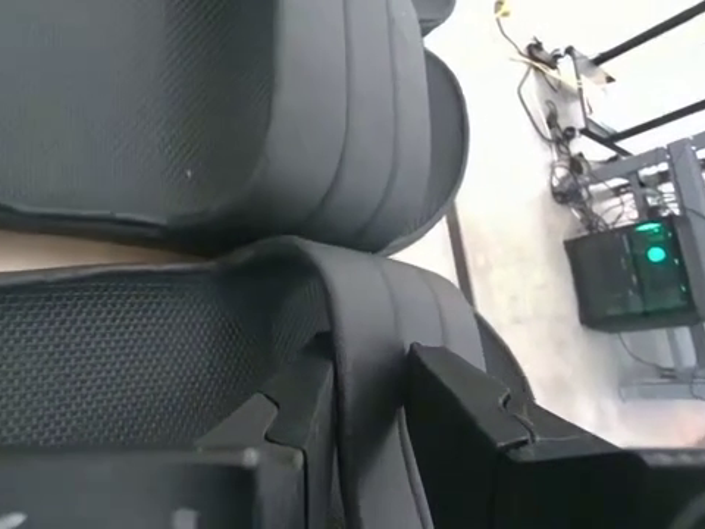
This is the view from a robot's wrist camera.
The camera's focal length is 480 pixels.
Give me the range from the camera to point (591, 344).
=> 2.44m.
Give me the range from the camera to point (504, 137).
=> 2.33m.
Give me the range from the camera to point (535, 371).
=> 2.07m.
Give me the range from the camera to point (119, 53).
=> 0.11m.
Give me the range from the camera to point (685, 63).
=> 2.83m.
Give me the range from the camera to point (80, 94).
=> 0.10m.
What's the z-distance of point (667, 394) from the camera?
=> 2.46m.
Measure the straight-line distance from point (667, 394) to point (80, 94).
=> 2.95m.
